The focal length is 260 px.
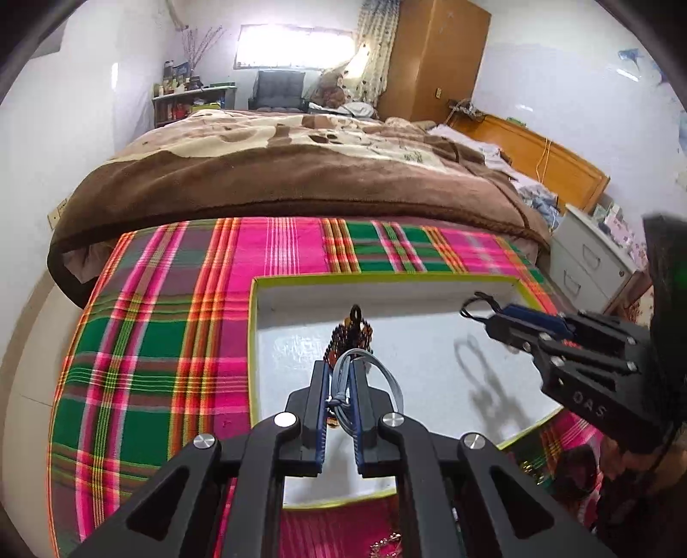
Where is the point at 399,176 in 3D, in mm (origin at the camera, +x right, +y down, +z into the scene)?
(171, -358, 689)

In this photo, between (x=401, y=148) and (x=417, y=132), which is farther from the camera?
(x=417, y=132)

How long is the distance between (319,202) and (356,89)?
2413 millimetres

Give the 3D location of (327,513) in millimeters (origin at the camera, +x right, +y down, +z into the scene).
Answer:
(-7, 118, 111)

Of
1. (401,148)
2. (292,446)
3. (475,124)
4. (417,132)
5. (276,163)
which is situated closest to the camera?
(292,446)

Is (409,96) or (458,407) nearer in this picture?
(458,407)

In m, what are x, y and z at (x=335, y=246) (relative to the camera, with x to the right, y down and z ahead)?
(-0.005, -0.058, 0.281)

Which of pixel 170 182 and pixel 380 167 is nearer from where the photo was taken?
pixel 170 182

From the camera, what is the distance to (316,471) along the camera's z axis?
63mm

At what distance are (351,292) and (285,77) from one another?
2704mm

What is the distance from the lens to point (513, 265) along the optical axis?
13.28 inches

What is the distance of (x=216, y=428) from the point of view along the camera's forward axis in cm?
13.5

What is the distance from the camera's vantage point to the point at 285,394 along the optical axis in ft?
0.525

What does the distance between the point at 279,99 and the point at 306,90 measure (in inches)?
11.47

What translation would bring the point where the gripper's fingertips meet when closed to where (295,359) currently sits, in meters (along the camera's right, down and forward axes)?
(-0.031, 0.007, 0.049)

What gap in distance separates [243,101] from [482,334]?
111.52 inches

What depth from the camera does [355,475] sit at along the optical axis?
0.423 feet

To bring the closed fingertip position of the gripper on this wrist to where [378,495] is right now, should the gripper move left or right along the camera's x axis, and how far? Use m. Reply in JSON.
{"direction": "right", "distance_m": 0.018}

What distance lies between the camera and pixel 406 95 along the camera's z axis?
5.523 ft

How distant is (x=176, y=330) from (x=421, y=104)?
2310 mm

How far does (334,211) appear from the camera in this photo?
57.8cm

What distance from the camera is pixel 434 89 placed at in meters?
1.536

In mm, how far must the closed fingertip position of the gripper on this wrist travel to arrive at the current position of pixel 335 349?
50

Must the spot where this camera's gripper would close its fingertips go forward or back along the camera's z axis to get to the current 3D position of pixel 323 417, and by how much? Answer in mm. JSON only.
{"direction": "back", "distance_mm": 50}

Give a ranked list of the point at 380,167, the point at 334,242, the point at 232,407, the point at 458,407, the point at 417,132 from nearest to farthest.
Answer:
the point at 232,407 < the point at 458,407 < the point at 334,242 < the point at 380,167 < the point at 417,132

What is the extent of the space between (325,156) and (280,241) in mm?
556

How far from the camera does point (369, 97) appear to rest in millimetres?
2098
